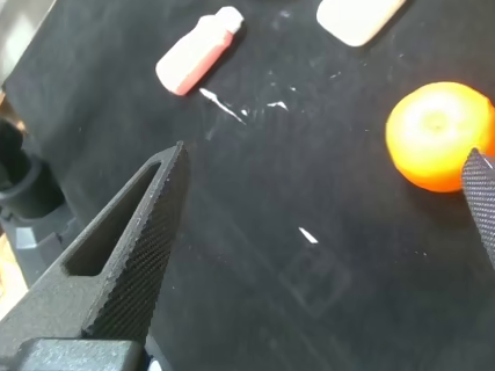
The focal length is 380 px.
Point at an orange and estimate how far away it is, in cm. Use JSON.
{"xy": [442, 133], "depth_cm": 23.8}
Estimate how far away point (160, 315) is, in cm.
38.3
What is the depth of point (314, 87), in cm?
35.8
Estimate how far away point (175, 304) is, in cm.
37.5
